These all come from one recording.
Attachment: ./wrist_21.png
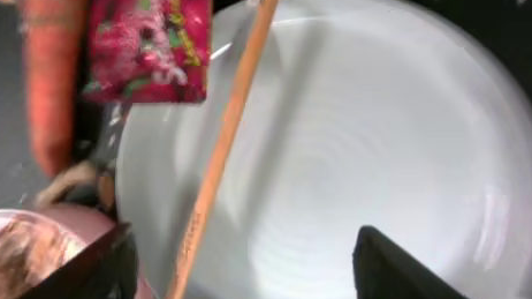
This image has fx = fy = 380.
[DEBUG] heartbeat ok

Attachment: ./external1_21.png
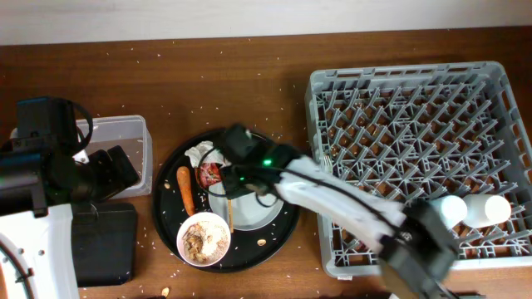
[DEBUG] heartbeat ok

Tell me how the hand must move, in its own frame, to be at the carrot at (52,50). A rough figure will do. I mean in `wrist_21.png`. Left by 9 cm / up by 2 cm / forward by 11 cm.
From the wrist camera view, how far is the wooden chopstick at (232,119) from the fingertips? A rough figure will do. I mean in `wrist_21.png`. 8 cm.
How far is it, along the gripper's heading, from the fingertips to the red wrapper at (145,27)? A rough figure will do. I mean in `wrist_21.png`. 10 cm.
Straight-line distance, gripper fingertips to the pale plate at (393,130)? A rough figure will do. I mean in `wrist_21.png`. 11 cm.
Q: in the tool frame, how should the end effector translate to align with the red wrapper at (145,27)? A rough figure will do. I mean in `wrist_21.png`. Left by 4 cm / up by 3 cm.
